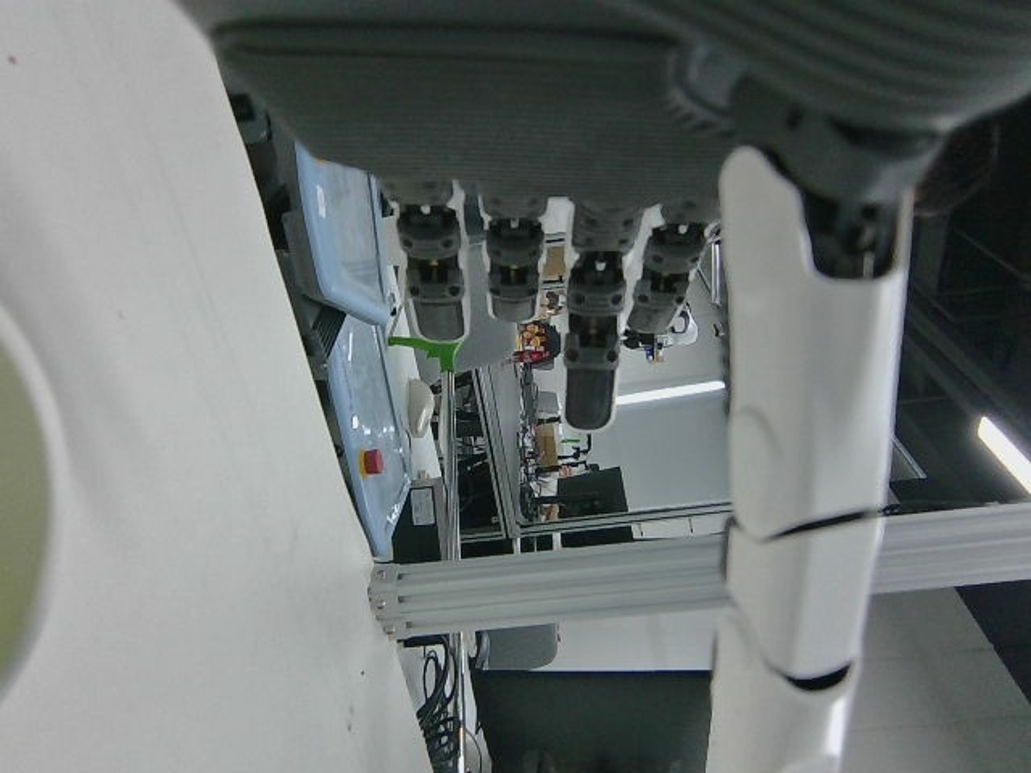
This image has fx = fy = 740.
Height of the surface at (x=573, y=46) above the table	20.9 centimeters.
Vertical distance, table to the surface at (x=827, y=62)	22.9 centimeters.
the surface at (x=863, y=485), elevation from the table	24.4 centimeters.
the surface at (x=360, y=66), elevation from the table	18.7 centimeters.
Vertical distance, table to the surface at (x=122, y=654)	0.0 centimeters.
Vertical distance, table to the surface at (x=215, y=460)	0.0 centimeters.
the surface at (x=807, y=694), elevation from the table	24.2 centimeters.
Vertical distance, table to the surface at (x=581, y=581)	18.9 centimeters.
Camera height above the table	20.6 centimeters.
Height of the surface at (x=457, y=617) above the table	7.5 centimeters.
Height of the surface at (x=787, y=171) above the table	23.0 centimeters.
